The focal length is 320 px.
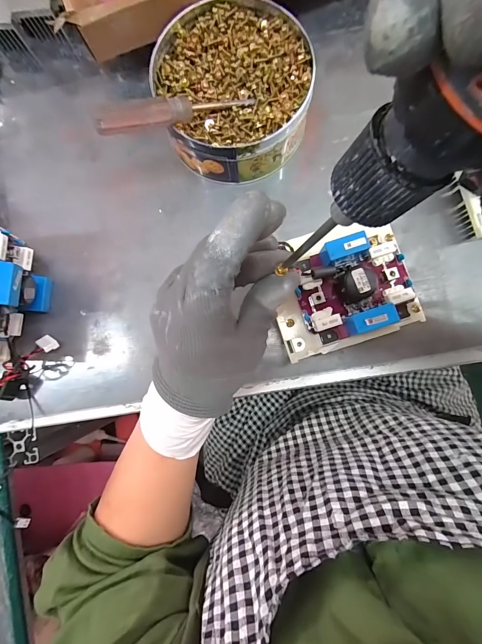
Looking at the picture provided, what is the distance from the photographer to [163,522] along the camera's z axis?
0.254 m

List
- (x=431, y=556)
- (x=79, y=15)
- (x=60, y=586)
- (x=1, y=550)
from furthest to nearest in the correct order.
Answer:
(x=1, y=550), (x=79, y=15), (x=60, y=586), (x=431, y=556)

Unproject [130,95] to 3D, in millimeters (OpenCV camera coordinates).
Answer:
(-122, -249, 358)

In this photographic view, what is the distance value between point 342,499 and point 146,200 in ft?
1.066

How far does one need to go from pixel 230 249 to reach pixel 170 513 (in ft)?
0.727

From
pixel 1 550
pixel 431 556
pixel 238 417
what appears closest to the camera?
pixel 431 556

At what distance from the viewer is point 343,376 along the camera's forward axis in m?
0.326

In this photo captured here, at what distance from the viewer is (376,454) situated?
9.72 inches

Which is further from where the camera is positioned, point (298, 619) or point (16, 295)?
point (16, 295)

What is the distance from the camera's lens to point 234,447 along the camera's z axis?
1.538ft

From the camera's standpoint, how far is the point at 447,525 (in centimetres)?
16.8

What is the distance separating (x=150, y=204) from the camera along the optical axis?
1.138 feet

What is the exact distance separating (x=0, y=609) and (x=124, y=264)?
37.1 centimetres

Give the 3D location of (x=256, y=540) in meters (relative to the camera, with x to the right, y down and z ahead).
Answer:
(0.010, 0.142, 0.210)

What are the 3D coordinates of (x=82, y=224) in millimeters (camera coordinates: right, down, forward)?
(-171, -105, 350)

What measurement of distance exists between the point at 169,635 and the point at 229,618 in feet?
0.151

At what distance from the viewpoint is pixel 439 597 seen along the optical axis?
0.155m

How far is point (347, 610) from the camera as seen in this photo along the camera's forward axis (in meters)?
0.156

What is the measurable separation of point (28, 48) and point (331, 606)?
56.8cm

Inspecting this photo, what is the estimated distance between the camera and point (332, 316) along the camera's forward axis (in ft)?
0.936

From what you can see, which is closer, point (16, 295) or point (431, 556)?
point (431, 556)

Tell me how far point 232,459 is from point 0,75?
54.7cm

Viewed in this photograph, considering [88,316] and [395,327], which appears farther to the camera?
[88,316]
